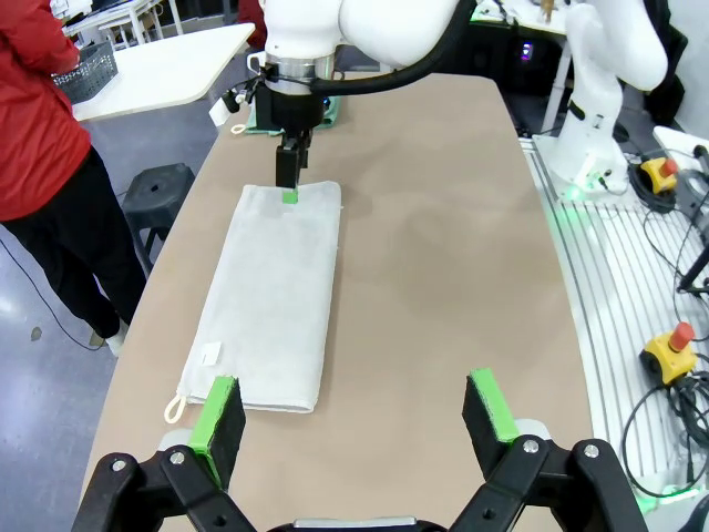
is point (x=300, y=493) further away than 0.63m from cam no
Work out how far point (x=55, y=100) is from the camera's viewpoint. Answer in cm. 65cm
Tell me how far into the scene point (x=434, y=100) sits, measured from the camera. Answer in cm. 80cm
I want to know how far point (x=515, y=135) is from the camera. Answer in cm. 72cm
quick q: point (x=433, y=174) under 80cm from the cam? yes
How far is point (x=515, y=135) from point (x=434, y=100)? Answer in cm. 20cm
